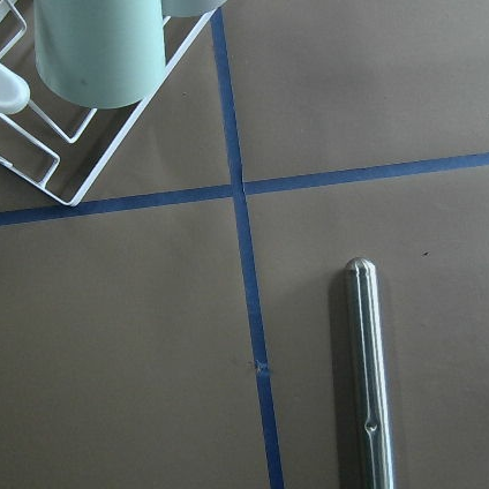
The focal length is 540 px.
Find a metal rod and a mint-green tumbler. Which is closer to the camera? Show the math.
Metal rod: at (374, 419), depth ~ 37.9 cm
Mint-green tumbler: at (99, 45), depth ~ 27.6 cm
Compare the depths: 27.6 < 37.9
Closer to the camera: mint-green tumbler
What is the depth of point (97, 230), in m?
0.396
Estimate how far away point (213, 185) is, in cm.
40.4
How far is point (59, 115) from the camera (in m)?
0.399
